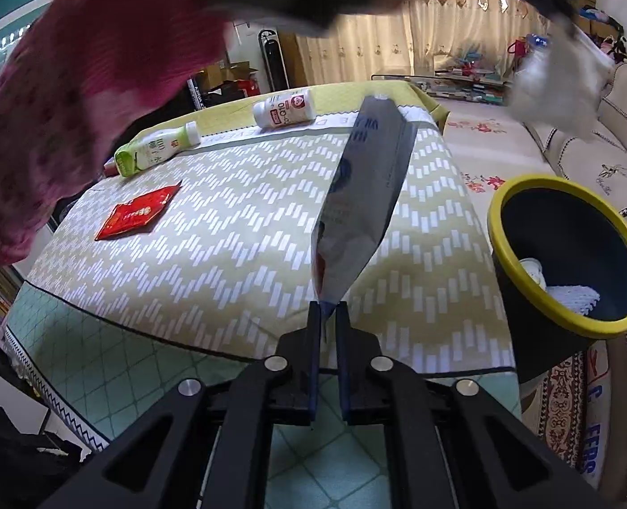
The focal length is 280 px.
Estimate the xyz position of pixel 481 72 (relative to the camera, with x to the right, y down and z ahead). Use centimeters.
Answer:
(152.4, -165.6, 173.9)

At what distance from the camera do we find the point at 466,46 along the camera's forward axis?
1.752 metres

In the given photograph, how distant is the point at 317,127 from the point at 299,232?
210mm

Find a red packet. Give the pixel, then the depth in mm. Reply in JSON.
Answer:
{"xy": [137, 214], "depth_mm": 270}

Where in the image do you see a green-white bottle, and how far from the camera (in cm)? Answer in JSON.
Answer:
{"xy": [155, 154], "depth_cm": 37.1}

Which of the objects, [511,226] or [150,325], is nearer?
[150,325]

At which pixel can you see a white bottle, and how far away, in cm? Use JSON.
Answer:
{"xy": [284, 113], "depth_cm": 34.4}

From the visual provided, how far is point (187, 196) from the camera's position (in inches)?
11.15

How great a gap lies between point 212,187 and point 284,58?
269.1 cm

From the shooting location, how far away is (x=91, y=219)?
320 mm

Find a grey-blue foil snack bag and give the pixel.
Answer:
(365, 201)

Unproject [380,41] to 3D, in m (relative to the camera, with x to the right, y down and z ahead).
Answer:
(0.646, -2.145, 2.090)

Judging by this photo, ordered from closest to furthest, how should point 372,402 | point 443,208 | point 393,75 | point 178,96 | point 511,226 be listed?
1. point 372,402
2. point 443,208
3. point 511,226
4. point 178,96
5. point 393,75

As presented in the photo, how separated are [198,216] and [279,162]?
107 mm

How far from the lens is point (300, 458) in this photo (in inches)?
3.95

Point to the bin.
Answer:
[570,241]

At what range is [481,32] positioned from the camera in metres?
1.555

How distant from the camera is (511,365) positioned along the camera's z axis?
0.349 feet

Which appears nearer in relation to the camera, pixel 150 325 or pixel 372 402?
pixel 372 402

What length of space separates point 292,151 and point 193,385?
286 mm

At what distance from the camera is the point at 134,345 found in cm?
15.8

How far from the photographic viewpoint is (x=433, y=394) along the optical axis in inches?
2.66

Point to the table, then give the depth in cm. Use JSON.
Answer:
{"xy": [240, 264], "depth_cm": 19.3}
